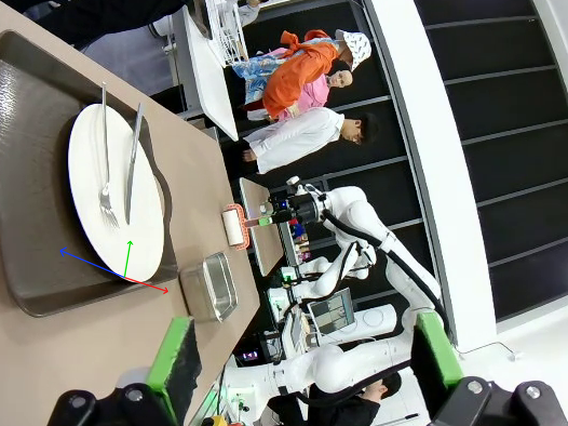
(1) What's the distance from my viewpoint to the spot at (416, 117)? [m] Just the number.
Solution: 4.45
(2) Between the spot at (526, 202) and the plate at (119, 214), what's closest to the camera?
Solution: plate at (119, 214)
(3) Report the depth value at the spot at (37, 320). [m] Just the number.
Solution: 0.32
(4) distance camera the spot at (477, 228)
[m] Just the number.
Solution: 4.44
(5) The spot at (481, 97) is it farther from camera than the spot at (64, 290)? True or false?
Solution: true
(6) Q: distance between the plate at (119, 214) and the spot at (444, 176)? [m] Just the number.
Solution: 4.51
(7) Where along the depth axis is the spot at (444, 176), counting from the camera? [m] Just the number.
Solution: 4.45
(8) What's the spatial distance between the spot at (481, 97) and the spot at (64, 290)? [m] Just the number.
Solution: 5.08
